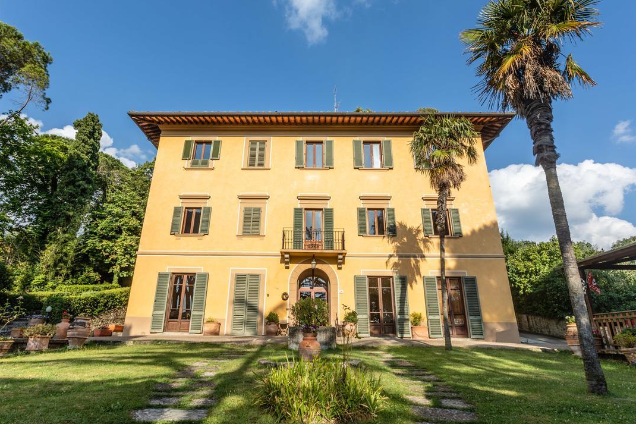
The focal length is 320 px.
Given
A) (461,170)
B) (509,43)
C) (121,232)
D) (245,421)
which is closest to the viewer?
(245,421)

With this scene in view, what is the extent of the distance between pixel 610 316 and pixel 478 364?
5340 millimetres

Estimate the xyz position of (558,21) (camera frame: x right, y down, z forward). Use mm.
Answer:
(5519, -4386, 7574)

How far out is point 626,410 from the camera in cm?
473

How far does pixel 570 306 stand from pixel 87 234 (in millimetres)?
28149

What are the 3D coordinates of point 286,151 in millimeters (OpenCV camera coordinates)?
(-1637, -3130, 16596)

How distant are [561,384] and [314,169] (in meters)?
12.3

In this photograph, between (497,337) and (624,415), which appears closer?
(624,415)

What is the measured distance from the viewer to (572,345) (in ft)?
36.9

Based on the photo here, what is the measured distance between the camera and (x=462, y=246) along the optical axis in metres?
15.1

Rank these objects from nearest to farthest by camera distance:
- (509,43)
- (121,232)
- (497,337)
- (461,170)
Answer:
(509,43) < (461,170) < (497,337) < (121,232)

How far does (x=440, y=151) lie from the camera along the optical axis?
37.4ft

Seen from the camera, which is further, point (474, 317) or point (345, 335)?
point (474, 317)

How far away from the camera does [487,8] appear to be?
809 centimetres

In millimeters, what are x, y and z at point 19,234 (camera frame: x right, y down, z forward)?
(-18333, 1378, 19374)

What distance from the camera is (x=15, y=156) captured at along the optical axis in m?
19.6

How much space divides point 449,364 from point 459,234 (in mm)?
8121

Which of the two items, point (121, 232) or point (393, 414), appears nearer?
point (393, 414)

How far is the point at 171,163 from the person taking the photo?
1629 cm

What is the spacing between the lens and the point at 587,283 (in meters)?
12.0

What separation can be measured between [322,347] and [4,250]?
68.1 feet

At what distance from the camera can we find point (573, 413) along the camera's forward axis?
4.54m

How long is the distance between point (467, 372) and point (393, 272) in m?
7.31
